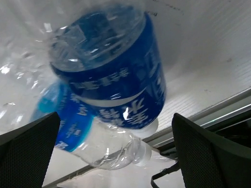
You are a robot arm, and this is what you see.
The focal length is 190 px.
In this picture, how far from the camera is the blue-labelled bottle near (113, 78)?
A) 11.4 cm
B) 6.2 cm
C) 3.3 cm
A)
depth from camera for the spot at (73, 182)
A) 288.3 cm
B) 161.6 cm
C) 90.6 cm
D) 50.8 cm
D)
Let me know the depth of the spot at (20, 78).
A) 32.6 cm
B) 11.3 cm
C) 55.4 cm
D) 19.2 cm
D)
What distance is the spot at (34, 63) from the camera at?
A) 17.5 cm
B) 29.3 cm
A)
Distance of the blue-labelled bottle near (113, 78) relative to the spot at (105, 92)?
1.1 cm
